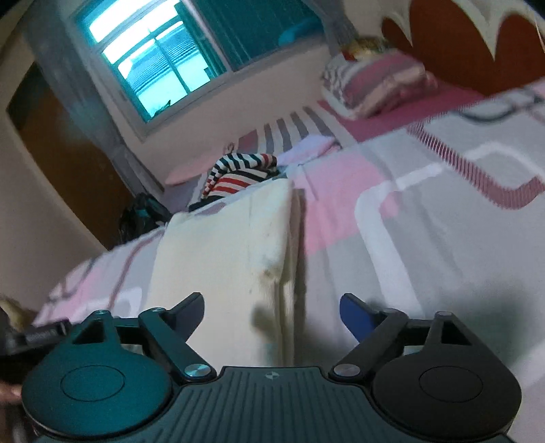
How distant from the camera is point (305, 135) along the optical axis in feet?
4.049

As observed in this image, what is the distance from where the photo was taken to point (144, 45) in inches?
53.69

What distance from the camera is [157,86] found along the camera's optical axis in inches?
63.05

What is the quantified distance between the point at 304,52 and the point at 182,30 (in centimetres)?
92.4

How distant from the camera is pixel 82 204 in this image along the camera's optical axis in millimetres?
2017

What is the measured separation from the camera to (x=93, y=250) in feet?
7.558

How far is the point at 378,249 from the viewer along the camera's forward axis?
0.218 meters

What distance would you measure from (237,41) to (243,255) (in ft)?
6.082

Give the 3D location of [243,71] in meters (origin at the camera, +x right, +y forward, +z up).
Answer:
(-0.217, 1.536, 1.170)

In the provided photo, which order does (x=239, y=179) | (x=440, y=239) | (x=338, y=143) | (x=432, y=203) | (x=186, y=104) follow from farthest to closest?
(x=186, y=104) > (x=338, y=143) > (x=239, y=179) > (x=432, y=203) > (x=440, y=239)

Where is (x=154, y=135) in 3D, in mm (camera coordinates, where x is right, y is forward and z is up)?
(-929, 1729, 783)

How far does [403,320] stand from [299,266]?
169 mm

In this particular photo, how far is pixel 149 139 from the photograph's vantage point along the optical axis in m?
1.746

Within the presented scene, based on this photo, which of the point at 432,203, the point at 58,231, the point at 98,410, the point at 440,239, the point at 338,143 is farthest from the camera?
the point at 58,231

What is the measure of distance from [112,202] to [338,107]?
6.749ft

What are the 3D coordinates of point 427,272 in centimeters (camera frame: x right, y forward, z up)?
(12.5, 17.8, -3.0)

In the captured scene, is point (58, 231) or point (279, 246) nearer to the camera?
point (279, 246)

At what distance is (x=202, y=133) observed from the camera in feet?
5.770

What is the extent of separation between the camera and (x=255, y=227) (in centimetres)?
26.5

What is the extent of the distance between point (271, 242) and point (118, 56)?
2190 mm

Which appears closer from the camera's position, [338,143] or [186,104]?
[338,143]

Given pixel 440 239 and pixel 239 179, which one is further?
pixel 239 179

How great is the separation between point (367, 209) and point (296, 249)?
0.089m
